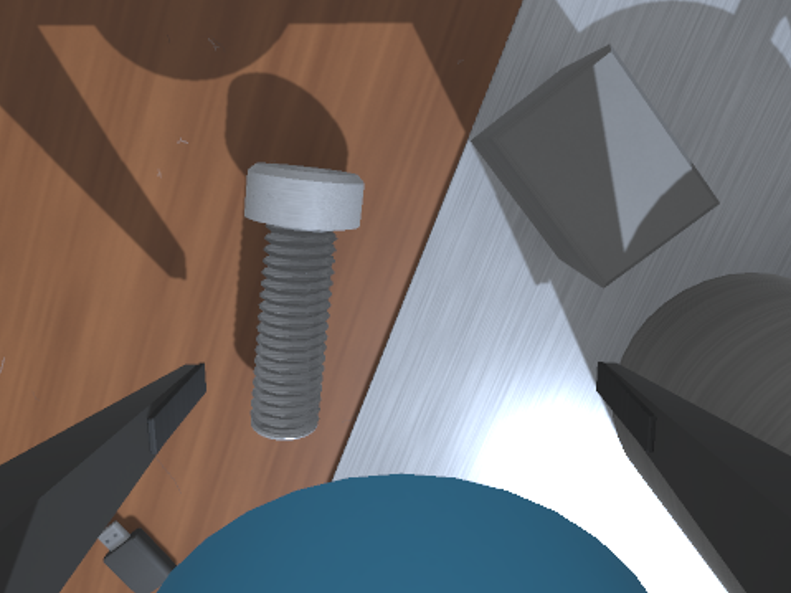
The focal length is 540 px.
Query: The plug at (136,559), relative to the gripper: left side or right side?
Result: left
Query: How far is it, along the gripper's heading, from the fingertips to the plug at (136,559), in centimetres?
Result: 2.1 centimetres
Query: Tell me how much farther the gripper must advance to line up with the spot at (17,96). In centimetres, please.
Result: 2.7 centimetres
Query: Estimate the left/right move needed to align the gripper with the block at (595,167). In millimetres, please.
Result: 43 millimetres right
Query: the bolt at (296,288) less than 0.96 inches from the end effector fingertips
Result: no
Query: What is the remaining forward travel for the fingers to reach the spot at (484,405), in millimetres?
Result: 25 millimetres
